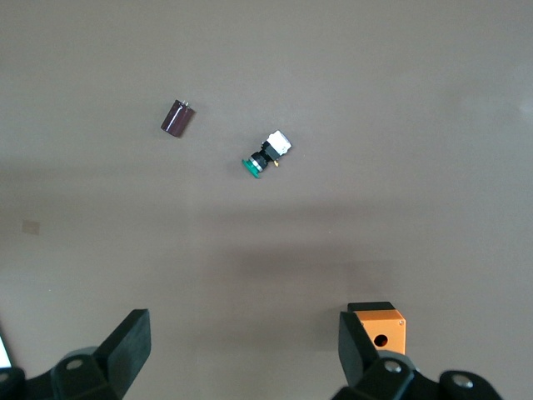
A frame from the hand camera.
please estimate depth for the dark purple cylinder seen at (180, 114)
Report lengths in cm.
approx. 49.6 cm
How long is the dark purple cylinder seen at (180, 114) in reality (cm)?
approx. 5.3 cm
